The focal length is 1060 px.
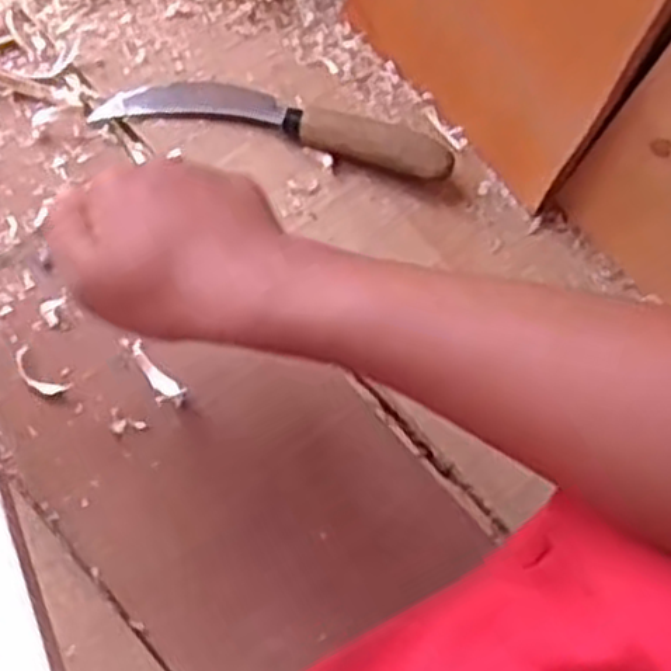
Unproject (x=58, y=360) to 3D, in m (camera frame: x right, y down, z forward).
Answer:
(-0.151, 0.013, 0.564)

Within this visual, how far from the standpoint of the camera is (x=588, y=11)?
52.0 cm

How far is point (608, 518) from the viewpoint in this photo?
42.6 centimetres

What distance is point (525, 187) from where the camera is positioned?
2.092 ft

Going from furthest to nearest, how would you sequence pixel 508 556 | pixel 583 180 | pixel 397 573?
pixel 583 180 → pixel 397 573 → pixel 508 556

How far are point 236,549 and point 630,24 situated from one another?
12.46 inches

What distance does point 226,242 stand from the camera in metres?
0.45

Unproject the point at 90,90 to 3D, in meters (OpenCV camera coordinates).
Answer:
(-0.147, -0.147, 0.629)

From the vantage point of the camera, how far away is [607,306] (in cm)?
40.5

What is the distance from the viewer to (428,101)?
65.7 centimetres

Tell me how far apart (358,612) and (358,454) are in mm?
84

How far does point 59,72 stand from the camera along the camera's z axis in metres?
0.63

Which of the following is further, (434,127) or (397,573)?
(434,127)

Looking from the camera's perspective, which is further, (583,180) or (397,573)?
(583,180)

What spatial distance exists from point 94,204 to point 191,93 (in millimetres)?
183

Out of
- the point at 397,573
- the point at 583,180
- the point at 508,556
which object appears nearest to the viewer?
the point at 508,556

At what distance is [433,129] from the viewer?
65.7 centimetres

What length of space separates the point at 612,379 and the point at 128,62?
1.227 feet

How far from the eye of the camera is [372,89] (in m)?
0.66

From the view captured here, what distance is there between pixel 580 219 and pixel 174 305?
0.28 metres

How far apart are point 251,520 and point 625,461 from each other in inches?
8.51

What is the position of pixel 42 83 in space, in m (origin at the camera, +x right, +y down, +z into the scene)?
(-0.175, -0.151, 0.623)
